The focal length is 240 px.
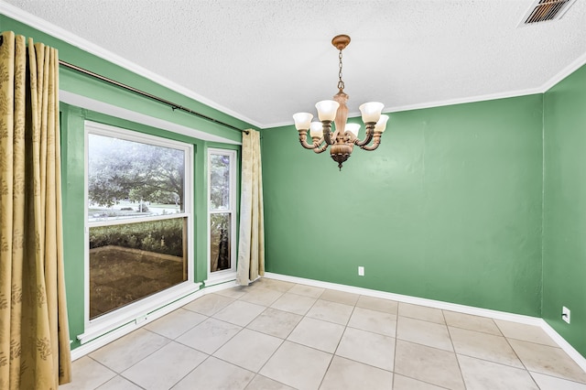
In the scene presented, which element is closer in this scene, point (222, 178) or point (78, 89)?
point (78, 89)

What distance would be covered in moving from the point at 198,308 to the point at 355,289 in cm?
206

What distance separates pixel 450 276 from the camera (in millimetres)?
2842

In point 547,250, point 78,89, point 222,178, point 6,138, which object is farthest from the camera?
point 222,178

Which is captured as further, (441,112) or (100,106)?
(441,112)

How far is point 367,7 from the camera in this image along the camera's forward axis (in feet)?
4.61

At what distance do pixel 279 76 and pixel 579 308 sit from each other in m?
3.28

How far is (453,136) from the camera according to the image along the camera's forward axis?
111 inches

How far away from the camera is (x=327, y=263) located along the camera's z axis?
137 inches

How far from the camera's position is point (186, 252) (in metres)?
3.21

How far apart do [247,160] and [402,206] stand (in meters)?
2.18

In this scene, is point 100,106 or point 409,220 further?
point 409,220

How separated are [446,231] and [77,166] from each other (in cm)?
383

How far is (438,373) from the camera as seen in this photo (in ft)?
6.03

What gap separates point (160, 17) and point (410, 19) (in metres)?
1.57

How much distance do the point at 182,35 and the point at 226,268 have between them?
3.05 meters

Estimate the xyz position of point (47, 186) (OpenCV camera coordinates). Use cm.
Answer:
(-154, -5, 150)

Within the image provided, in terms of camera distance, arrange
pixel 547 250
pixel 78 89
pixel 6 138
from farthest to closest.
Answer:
pixel 547 250 → pixel 78 89 → pixel 6 138

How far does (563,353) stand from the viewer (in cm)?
207

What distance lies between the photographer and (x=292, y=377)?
5.93 ft

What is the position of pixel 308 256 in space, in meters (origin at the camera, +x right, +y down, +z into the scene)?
(0.23, 0.93, 3.61)

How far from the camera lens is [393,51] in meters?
1.84

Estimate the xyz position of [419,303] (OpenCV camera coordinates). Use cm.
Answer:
(158, 135, 298)
